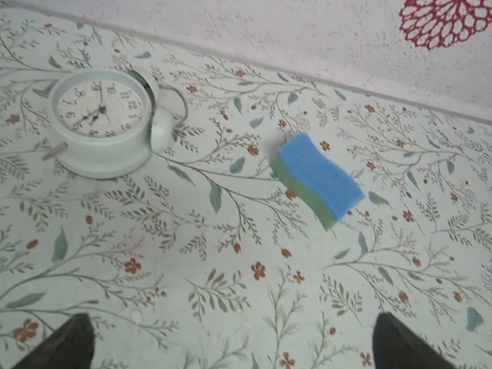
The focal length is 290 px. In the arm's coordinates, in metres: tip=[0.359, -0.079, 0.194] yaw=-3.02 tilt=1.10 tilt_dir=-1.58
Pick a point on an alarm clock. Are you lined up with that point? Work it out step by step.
Alarm clock: at (111, 125)
Going straight down, the gripper lands at: (174, 365)
Error right in the picture ≈ -0.090 m
Error up in the picture ≈ 0.198 m
Picture right, in the arm's axes = (cos(yaw), sin(yaw)) = (cos(-3.02), sin(-3.02)) = (-0.993, -0.121)
Picture up, in the arm's axes = (-sin(yaw), cos(yaw)) = (0.121, -0.993)
Move = error right · picture right + error up · picture up = -0.090 · (-0.993, -0.121) + 0.198 · (0.121, -0.993) = (0.113, -0.186) m
Goal = tip + move = (0.359, -0.079) + (0.113, -0.186) = (0.472, -0.265) m
Length of the move = √(0.113² + (-0.186)²) = 0.218 m
Lined up (within 0.02 m)? 0.218 ≥ 0.02, so no
